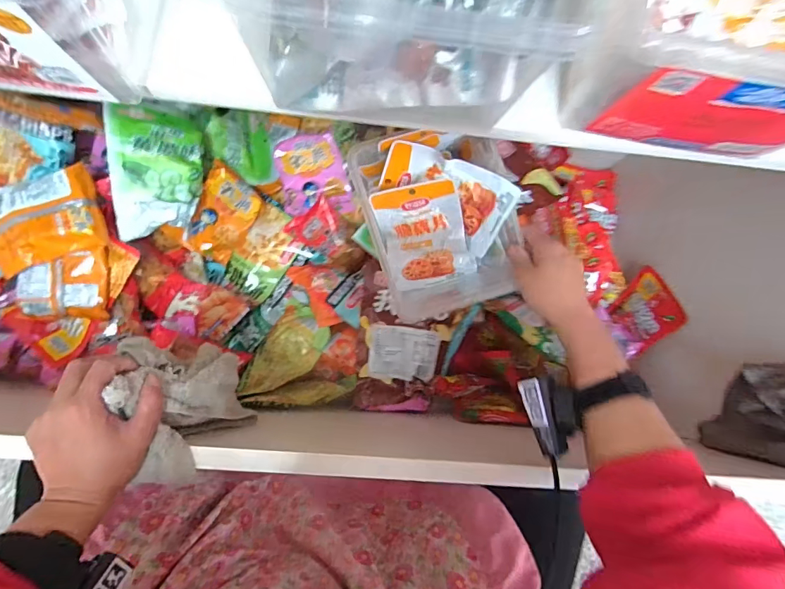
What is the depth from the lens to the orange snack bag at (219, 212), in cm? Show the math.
Edges: (237, 175), (200, 254)
True size across the line of sight: about 15.2 cm
Size in pixels = sqrt((237 - 200)^2 + (254 - 175)^2) = 87 px
Focal length: about 430 px
Depth = focal length * true size / size in pixels = 430 * 15.2 / 87 = 75.1 cm
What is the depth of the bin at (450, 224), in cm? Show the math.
Edges: (415, 130), (470, 306)
True size across the line of sight: about 21.9 cm
Size in pixels = sqrt((470 - 415)^2 + (306 - 130)^2) = 184 px
Depth = focal length * true size / size in pixels = 430 * 21.9 / 184 = 51.2 cm
